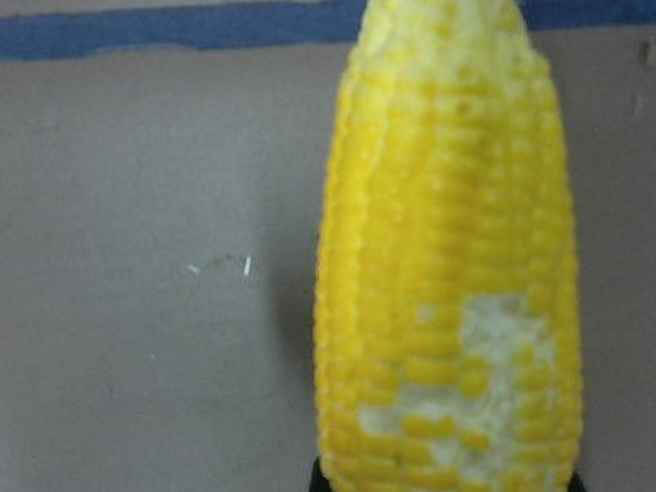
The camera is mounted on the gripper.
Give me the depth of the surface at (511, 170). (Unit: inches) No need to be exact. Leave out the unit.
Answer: 5
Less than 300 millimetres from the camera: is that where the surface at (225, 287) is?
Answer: Yep
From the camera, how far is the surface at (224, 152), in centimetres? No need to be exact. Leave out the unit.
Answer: 20
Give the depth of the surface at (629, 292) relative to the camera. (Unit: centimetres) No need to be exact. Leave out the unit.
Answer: 19
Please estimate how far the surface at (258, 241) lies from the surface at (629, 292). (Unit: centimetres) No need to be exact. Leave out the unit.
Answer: 10
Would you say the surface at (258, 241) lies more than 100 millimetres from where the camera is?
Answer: Yep
